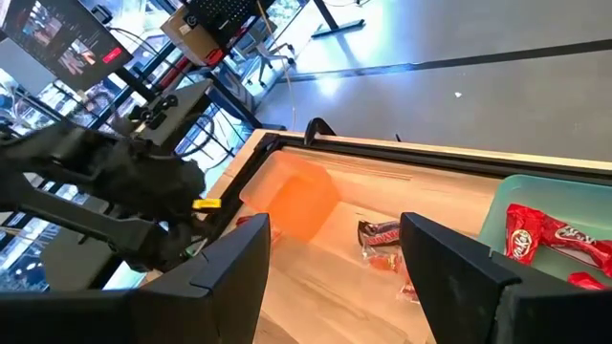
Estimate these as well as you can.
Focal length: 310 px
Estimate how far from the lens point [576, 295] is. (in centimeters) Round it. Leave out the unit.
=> 4
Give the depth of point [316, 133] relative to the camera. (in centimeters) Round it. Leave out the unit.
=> 70
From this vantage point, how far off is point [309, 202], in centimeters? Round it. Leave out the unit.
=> 52
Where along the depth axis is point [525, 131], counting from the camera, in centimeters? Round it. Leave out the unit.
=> 129
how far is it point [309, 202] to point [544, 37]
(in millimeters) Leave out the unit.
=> 1693
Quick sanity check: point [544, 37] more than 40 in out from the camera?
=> yes
